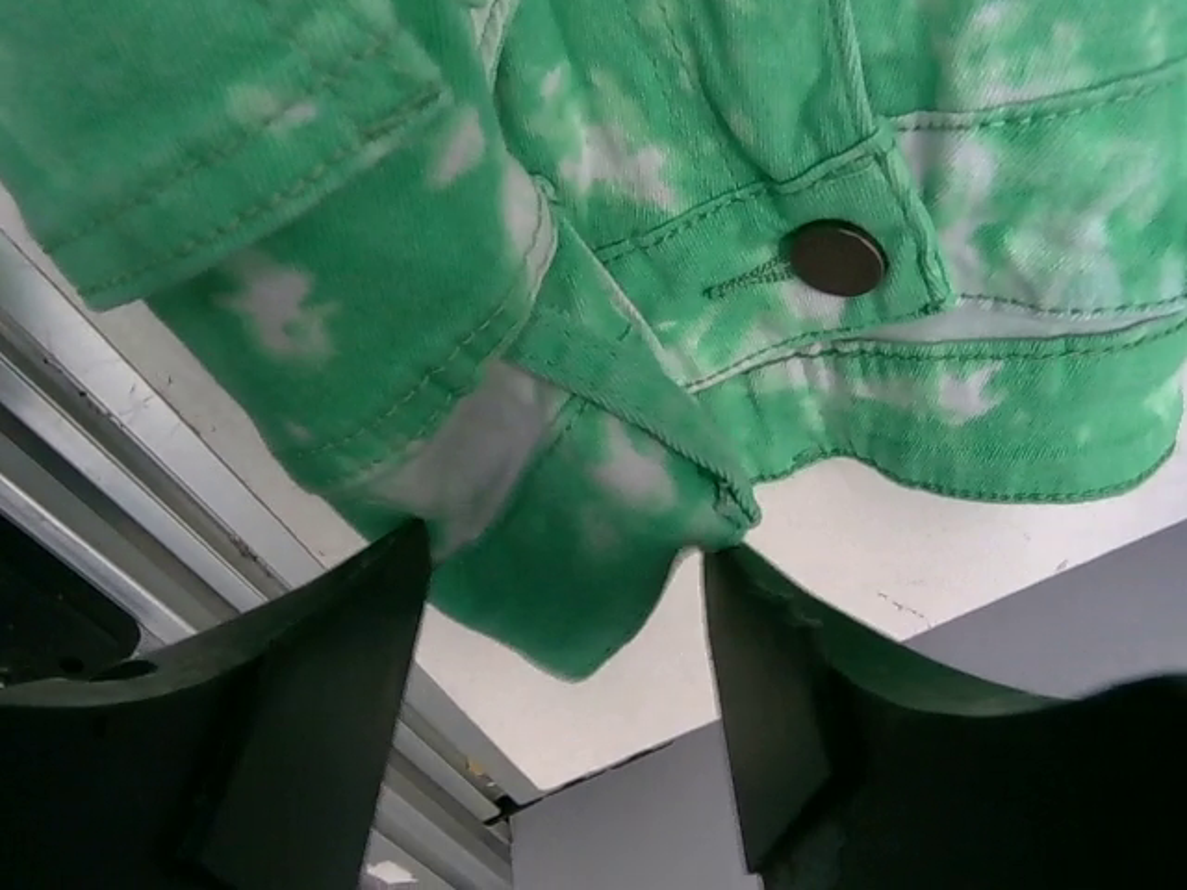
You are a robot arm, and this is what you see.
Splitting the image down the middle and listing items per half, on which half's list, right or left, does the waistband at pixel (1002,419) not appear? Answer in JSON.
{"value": "left"}
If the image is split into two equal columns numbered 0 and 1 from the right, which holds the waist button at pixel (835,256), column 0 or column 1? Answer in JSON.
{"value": "column 0"}
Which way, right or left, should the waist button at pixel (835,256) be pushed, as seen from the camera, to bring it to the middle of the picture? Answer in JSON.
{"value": "left"}
